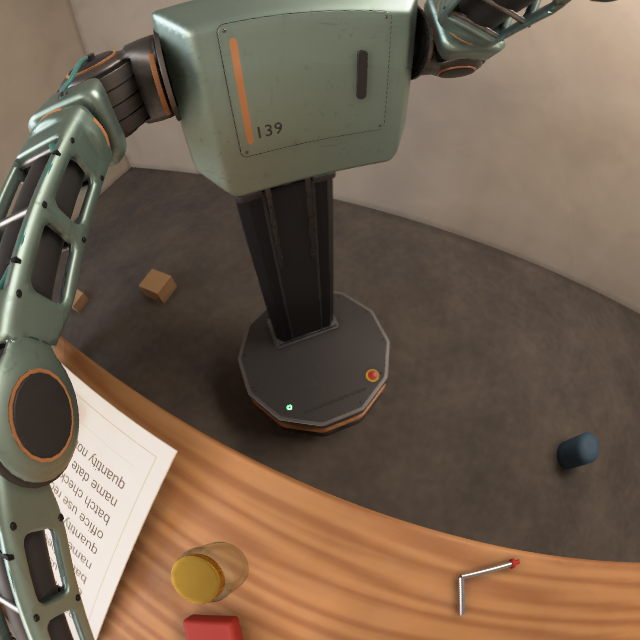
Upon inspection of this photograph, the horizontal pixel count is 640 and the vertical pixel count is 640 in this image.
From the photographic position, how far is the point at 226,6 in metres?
0.216

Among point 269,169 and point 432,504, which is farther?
point 432,504

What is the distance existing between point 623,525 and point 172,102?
2.145 metres

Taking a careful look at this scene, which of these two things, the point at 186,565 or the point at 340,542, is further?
the point at 340,542

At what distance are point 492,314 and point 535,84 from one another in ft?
3.789

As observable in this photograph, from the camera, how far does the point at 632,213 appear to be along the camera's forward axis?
3.571 feet

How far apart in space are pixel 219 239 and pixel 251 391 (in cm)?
112.5

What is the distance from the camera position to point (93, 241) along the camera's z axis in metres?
1.975

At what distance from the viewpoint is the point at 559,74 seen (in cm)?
83.0

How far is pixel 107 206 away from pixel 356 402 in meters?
2.511

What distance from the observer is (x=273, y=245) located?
0.776m

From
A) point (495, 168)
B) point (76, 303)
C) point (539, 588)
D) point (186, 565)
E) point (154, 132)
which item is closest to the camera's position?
point (186, 565)

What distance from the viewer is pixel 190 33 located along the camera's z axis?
218 mm

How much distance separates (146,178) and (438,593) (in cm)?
309.3

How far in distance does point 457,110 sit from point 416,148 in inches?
12.61

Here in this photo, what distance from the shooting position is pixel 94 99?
0.200m

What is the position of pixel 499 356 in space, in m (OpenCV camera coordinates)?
(0.863, 0.175, 1.402)

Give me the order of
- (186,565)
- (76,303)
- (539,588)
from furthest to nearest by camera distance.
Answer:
(76,303)
(539,588)
(186,565)

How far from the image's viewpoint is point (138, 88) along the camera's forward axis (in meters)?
0.269

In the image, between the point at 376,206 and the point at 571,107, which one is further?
the point at 376,206

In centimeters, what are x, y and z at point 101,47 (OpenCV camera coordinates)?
(-162.1, -202.1, 142.0)

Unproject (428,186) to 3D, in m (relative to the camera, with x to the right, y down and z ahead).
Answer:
(0.608, -0.748, 1.657)

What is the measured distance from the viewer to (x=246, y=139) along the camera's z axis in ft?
1.138
